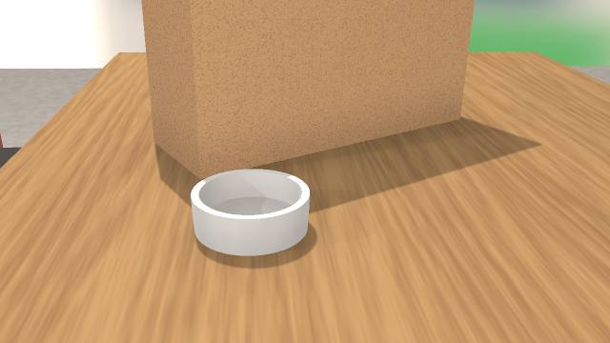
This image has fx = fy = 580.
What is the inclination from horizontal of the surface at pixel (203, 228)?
87°

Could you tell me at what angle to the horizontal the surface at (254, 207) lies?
0°

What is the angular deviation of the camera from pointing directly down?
67°

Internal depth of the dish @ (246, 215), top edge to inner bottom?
16 millimetres

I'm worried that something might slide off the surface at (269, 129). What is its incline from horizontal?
90°

